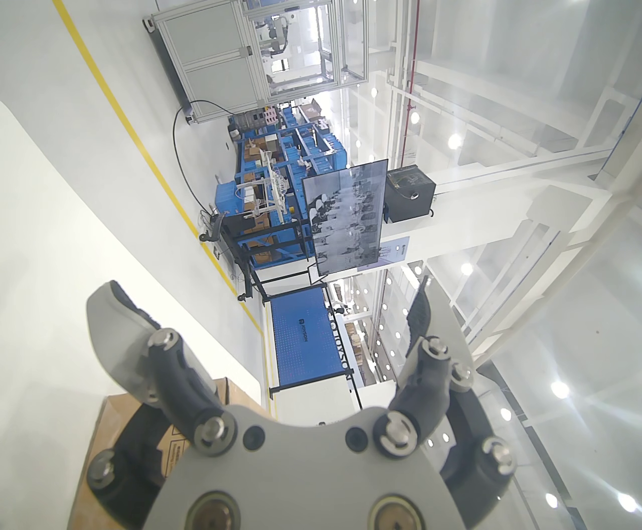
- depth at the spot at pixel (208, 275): 219.6 cm.
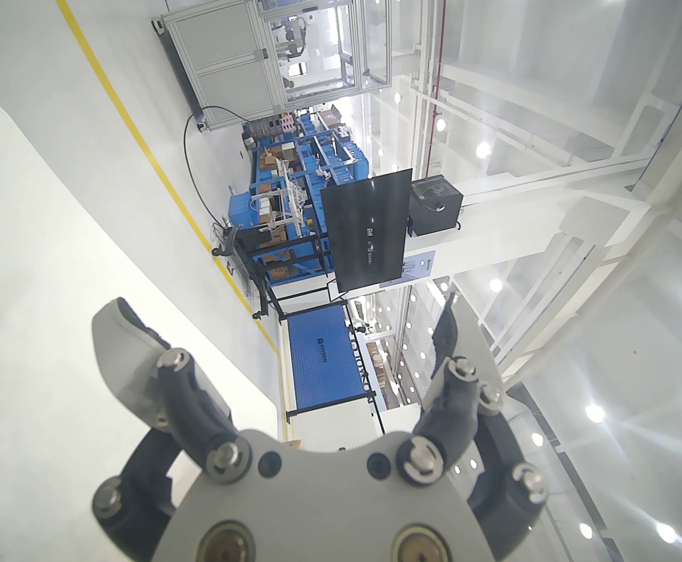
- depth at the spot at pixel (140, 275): 38.6 cm.
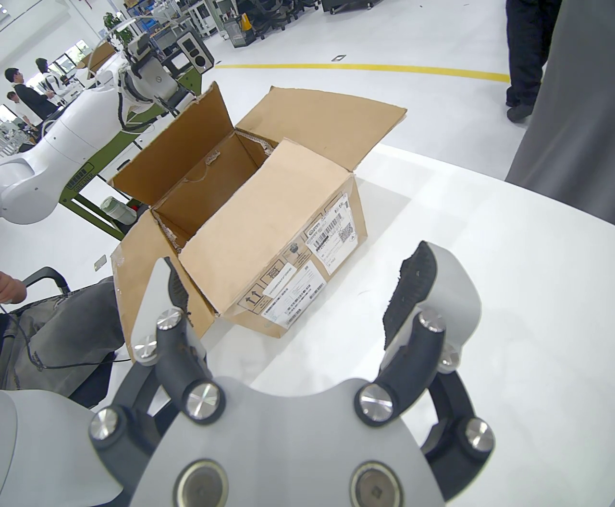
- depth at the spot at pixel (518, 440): 21.2 cm.
